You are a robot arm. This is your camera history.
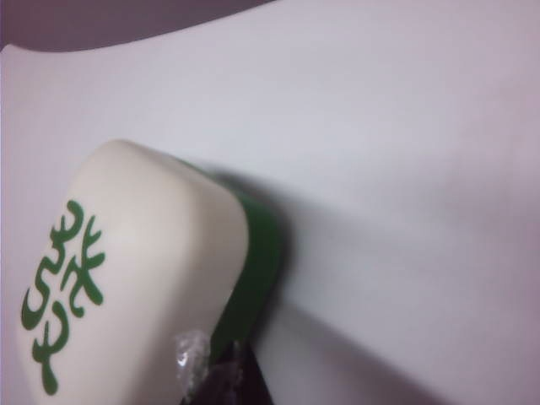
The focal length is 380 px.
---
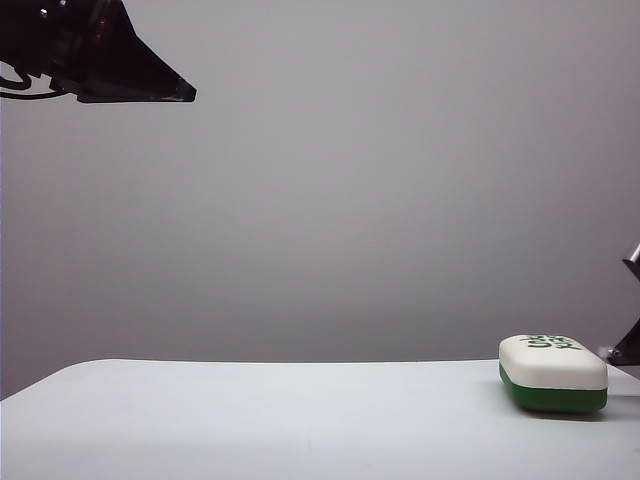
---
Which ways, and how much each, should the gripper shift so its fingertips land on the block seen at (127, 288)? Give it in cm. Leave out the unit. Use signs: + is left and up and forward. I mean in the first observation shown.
[3.2, 0.5, 1.6]
